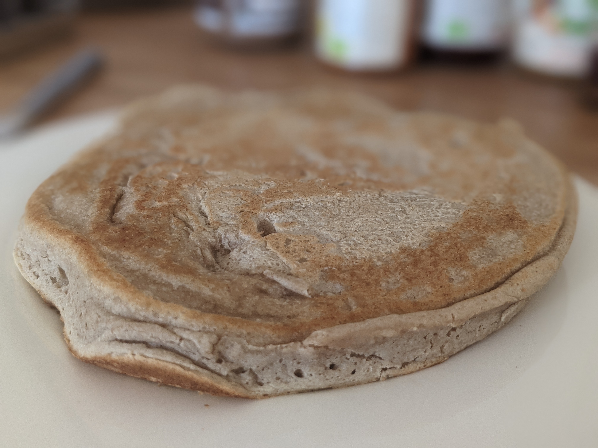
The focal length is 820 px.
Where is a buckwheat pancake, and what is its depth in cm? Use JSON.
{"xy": [290, 240], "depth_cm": 21.6}
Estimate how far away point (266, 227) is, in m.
0.22
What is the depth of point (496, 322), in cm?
21.0
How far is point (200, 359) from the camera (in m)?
0.20
